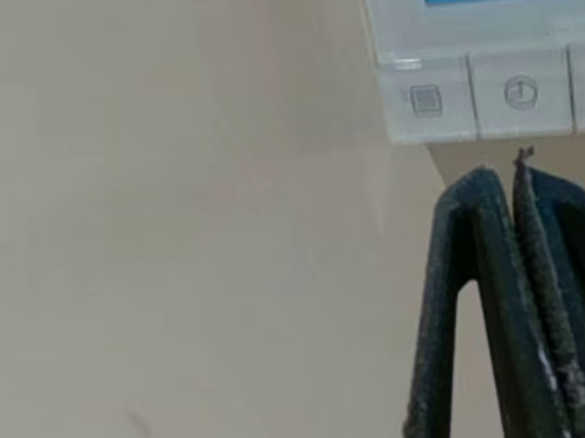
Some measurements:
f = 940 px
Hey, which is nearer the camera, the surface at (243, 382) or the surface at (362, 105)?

surface at (362, 105)

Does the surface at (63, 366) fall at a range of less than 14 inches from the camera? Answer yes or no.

yes

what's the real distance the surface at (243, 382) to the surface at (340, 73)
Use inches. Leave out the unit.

3

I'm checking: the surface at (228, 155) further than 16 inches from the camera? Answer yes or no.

no

